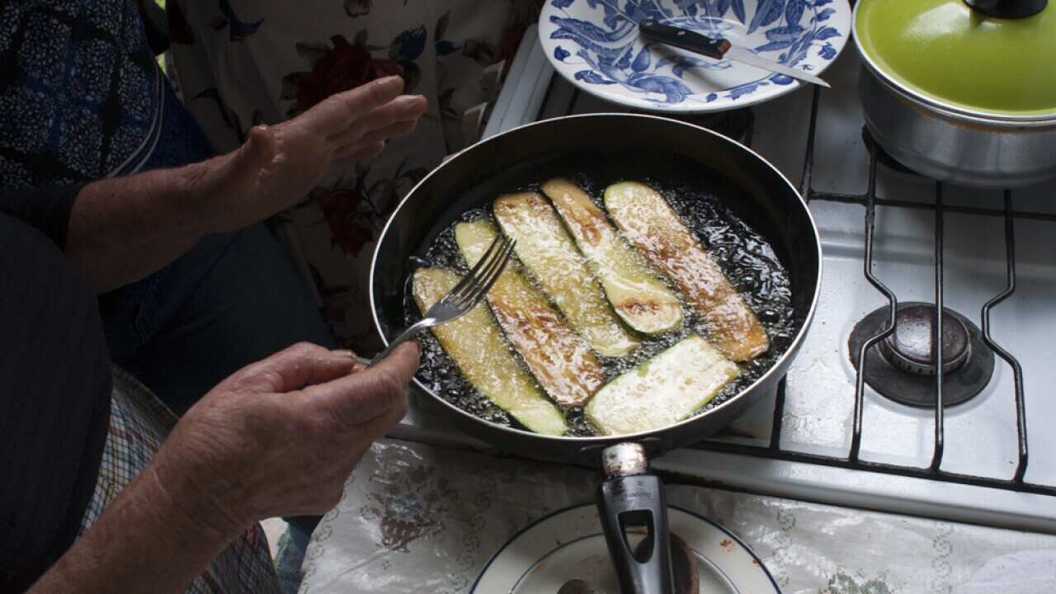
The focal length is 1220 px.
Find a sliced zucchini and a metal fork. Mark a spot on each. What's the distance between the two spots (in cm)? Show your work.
Sliced zucchini: at (535, 327), depth: about 79.7 cm
Metal fork: at (460, 293), depth: about 75.7 cm
Gap in the image plane: about 5.2 cm
Depth gap = 79.7 - 75.7 = 4.0 cm
Distance = sqrt(gap in the image plane^2 + depth gap^2) = sqrt(5.2^2 + 4.0^2) = 6.6 cm
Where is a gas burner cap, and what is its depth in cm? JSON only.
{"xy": [916, 356], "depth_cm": 75.6}
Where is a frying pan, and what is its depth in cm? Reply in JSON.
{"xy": [606, 161], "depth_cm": 88.6}
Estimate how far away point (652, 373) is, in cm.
74.8
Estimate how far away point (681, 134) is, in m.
0.853
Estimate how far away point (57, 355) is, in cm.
73.5
